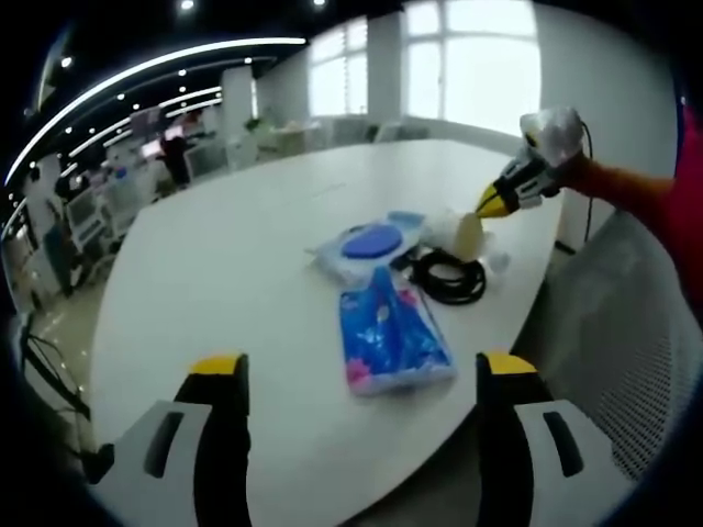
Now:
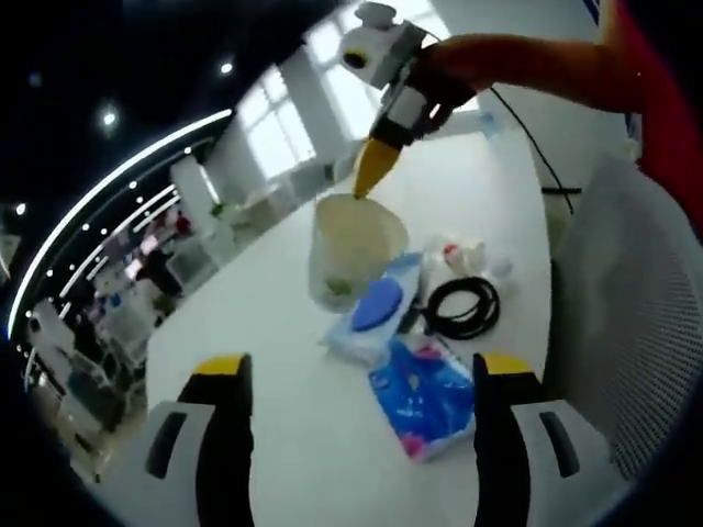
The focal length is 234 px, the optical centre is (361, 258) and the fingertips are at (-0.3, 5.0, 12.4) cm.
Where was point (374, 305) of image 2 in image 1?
[370, 241]
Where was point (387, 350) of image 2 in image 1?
[368, 279]
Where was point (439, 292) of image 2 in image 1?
[435, 256]
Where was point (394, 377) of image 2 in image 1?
[366, 303]
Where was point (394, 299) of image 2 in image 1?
[392, 243]
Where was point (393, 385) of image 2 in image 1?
[362, 310]
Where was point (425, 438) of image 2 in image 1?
[372, 369]
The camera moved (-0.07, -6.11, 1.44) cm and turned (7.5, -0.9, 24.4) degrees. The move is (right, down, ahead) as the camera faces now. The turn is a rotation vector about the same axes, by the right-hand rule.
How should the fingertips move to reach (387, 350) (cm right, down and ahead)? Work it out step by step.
Match in image 1: (368, 279)
Lens distortion: too large to triangulate
Depth ≈ 28.2 cm
Right of the camera ≈ 3.4 cm
Down from the camera ≈ 11.9 cm
From the fingertips = (right, down, depth) − fingertips = (3.4, 11.9, 28.2) − (-0.3, 5.0, 12.4) = (3.7, 6.9, 15.8) cm
Is that point where the fingertips would close? no
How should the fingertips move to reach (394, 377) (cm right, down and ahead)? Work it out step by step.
Match in image 1: (366, 303)
Lens distortion: too large to triangulate
Depth ≈ 23.9 cm
Right of the camera ≈ 3.8 cm
Down from the camera ≈ 13.5 cm
From the fingertips = (right, down, depth) − fingertips = (3.8, 13.5, 23.9) − (-0.3, 5.0, 12.4) = (4.1, 8.5, 11.5) cm
Is that point where the fingertips would close? no
